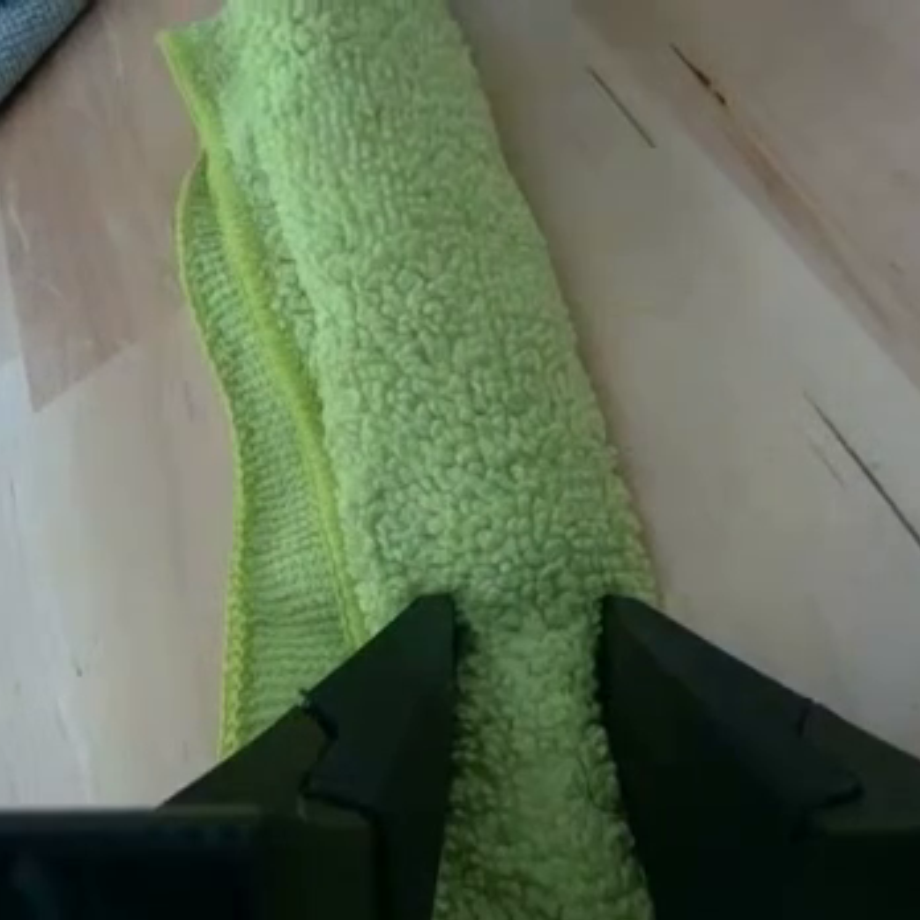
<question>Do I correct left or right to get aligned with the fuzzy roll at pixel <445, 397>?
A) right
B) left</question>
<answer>B) left</answer>
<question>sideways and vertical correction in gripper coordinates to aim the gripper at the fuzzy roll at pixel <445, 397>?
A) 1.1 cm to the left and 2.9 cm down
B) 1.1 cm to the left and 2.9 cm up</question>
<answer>B) 1.1 cm to the left and 2.9 cm up</answer>
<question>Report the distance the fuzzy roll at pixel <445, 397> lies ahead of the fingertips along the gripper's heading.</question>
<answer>0.6 cm</answer>
